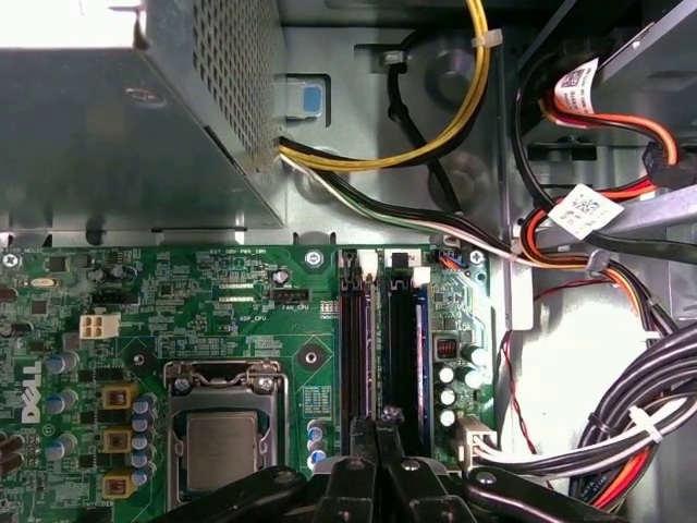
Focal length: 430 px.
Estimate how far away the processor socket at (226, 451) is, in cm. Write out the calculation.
Real size ≈ 3.0 cm
Edge pixels: (186, 451), (257, 451)
Apparent size = 257 - 186 = 71 px
Distance = focal length * real size / apparent size = 430 * 3.0 / 71 = 18.2 cm
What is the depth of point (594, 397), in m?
0.21
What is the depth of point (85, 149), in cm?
8.8
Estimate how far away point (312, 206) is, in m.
0.20
